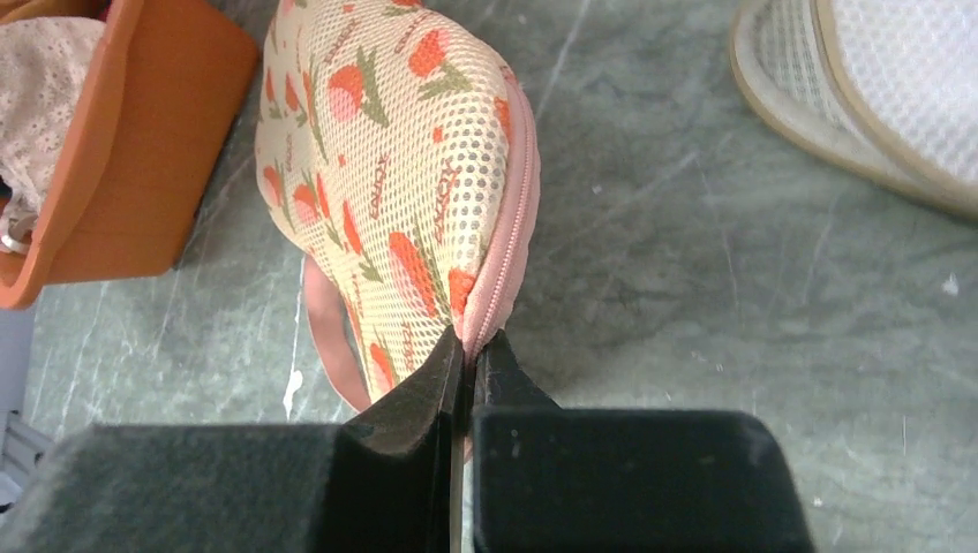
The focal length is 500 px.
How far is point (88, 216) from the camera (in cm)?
33.7
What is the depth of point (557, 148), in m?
0.250
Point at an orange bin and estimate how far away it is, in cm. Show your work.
Location: (171, 72)
Edge pixels: (65, 137), (201, 198)
Apparent size = √((201 - 65)² + (198 - 137)²) = 149 px
True size ≈ 10.8 cm
Distance = focal length · true size / apparent size = 500 · 10.8 / 149 = 36.2 cm
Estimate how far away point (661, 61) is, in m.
0.226
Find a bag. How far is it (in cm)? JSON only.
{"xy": [396, 141], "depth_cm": 15.6}
